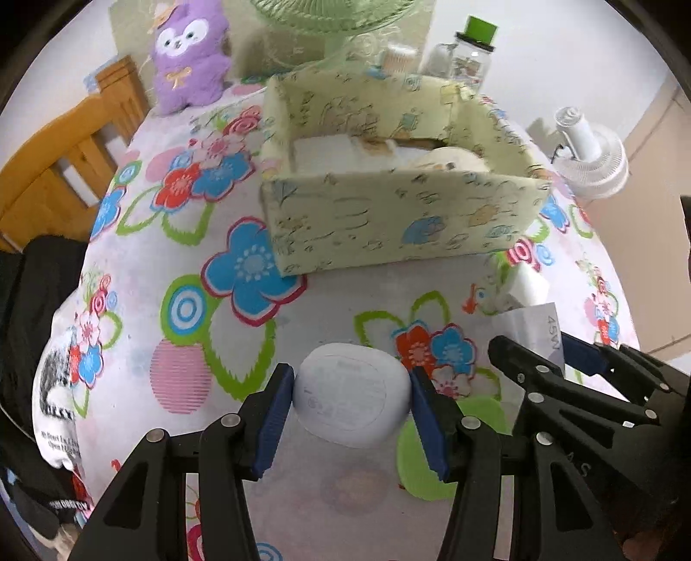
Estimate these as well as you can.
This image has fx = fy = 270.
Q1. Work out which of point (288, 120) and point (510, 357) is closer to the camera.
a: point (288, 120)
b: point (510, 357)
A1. b

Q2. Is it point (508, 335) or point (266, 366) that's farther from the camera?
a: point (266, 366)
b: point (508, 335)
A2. a

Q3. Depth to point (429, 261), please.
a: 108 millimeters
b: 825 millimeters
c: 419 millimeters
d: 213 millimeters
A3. d

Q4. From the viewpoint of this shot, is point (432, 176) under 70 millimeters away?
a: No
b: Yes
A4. a

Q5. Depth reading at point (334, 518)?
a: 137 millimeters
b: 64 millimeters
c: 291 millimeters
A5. a

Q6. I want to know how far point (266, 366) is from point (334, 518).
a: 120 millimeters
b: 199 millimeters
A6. a

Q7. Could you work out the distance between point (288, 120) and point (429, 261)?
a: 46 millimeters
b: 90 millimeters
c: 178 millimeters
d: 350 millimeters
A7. c

